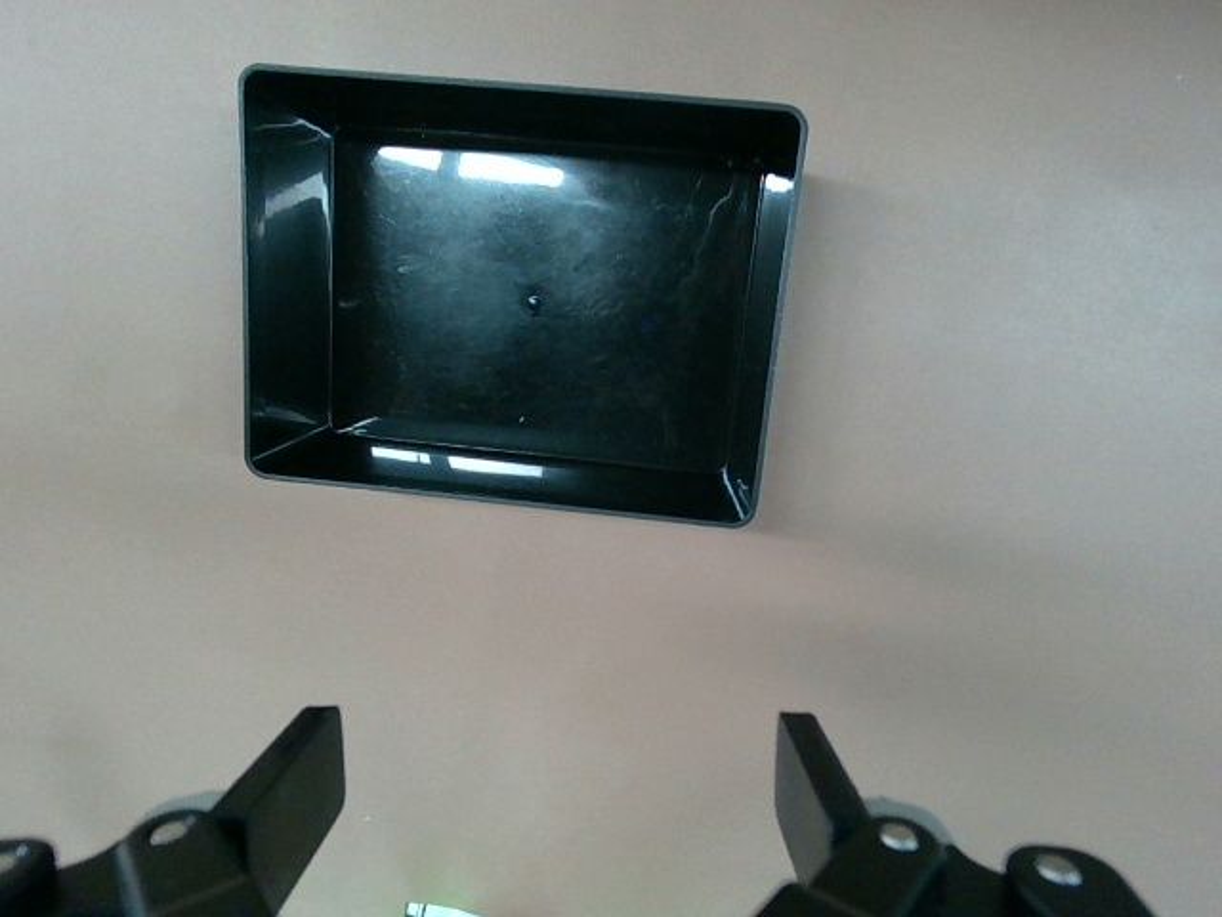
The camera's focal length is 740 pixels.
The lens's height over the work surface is 54 centimeters.
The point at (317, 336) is 2 centimeters above the work surface.
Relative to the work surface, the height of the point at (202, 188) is 0 centimeters.
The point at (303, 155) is 3 centimeters above the work surface.
